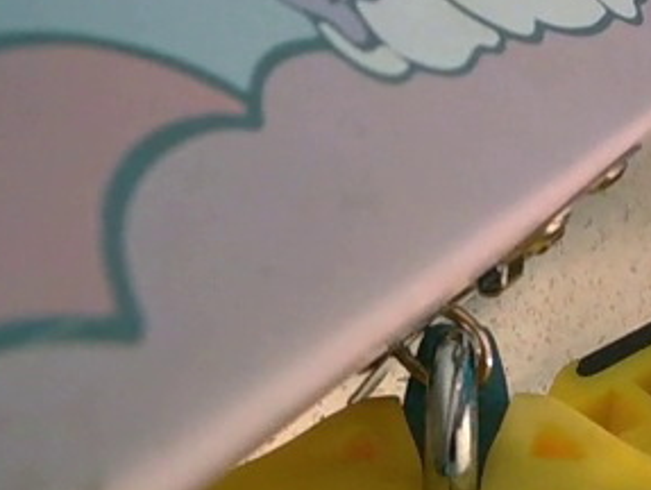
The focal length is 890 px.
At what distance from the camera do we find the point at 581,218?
0.351 metres

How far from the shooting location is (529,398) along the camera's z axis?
0.089 m

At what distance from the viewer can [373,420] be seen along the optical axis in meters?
0.087

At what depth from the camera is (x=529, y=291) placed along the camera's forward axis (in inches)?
12.18
